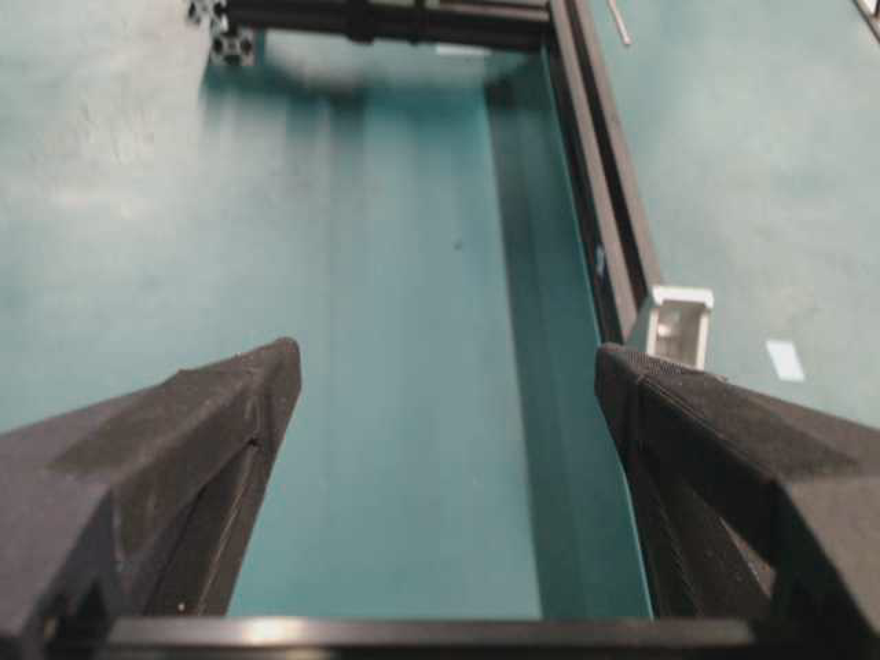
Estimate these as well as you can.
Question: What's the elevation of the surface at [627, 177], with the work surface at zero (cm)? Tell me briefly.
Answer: Relative to the work surface, the height of the surface at [627, 177] is 3.4 centimeters.

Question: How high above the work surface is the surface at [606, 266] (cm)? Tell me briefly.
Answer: Relative to the work surface, the height of the surface at [606, 266] is 3.6 centimeters.

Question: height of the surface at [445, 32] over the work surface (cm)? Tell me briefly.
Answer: Measured up from the work surface, the surface at [445, 32] is at 2.2 centimeters.

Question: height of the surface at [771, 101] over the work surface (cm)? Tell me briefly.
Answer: Relative to the work surface, the height of the surface at [771, 101] is 0.0 centimeters.

